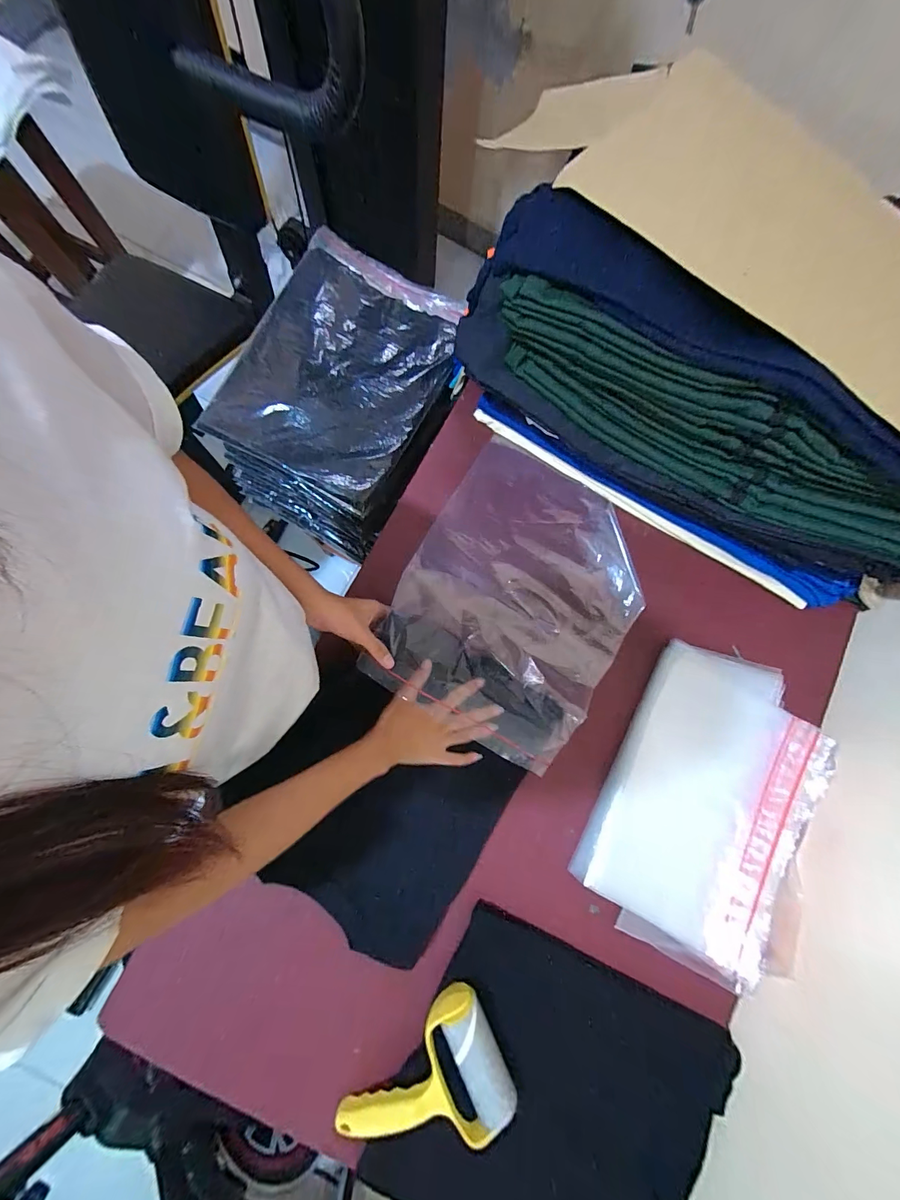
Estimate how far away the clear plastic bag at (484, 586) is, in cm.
49.9
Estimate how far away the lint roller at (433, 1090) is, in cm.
40.4
